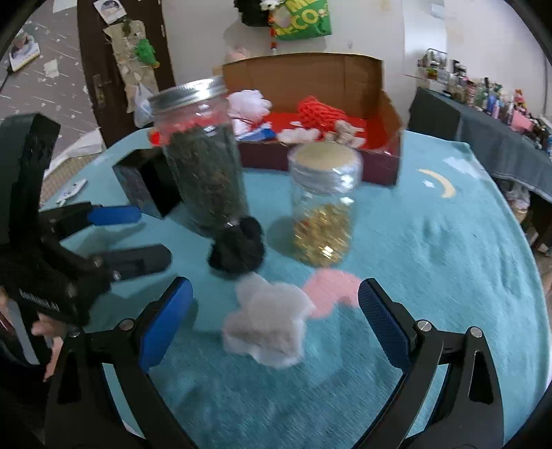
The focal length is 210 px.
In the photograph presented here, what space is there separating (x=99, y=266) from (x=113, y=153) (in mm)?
582

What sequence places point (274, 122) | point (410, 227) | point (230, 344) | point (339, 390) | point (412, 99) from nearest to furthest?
point (339, 390), point (230, 344), point (410, 227), point (274, 122), point (412, 99)

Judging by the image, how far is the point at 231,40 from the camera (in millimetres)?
1074

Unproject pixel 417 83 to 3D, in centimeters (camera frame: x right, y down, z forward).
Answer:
(87.4, -83.1, 87.1)

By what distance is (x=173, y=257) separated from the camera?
0.559 ft

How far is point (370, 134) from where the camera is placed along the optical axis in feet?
1.035

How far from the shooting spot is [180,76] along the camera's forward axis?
54.32 inches

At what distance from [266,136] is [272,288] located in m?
0.242

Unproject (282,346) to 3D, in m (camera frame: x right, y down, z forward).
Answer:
(0.005, 0.072, 0.107)

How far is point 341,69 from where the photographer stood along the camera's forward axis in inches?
13.10

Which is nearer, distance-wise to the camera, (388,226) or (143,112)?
(388,226)

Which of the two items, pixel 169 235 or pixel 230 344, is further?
pixel 169 235

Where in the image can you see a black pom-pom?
[238,242]

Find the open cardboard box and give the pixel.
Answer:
[386, 114]

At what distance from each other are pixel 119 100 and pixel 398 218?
1.660m

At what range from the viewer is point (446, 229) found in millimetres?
158

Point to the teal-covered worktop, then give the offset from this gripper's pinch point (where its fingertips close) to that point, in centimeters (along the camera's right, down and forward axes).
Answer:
(431,242), offset (13.9, -1.7, 2.2)

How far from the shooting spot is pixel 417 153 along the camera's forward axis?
0.906ft

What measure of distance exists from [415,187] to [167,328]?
10.50 inches

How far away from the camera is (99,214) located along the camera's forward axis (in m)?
0.154
